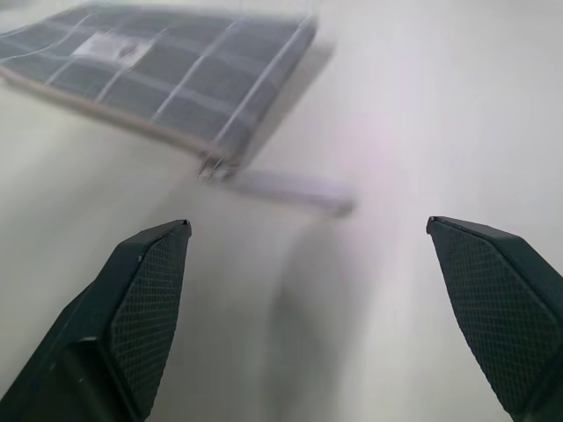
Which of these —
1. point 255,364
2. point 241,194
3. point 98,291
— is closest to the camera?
point 98,291

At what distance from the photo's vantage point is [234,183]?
0.175m

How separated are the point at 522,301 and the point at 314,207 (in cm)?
10.5

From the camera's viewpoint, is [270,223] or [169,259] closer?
[169,259]

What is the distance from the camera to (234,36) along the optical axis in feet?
0.778

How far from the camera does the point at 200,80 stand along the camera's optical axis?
212mm

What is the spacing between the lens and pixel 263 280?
142 mm

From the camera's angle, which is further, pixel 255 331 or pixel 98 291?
pixel 255 331

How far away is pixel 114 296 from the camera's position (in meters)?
0.061

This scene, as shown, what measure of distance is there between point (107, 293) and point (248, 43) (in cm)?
21.4

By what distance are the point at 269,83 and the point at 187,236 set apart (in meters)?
0.145

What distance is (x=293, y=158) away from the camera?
183 mm

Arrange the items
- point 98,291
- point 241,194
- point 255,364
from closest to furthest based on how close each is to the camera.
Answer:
point 98,291
point 255,364
point 241,194

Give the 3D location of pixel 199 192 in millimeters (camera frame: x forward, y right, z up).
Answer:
(172, -38, 9)

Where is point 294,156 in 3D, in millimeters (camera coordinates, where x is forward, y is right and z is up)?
(184, 9, 29)

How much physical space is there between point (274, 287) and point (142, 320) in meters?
0.079

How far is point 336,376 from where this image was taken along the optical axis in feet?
0.395

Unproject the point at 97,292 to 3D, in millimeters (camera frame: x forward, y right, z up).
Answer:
(62, -32, -15)

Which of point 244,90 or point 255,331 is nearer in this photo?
point 255,331

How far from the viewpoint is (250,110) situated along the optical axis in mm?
204

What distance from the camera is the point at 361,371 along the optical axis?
0.120 meters

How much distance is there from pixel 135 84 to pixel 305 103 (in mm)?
106

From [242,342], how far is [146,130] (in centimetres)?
13.4
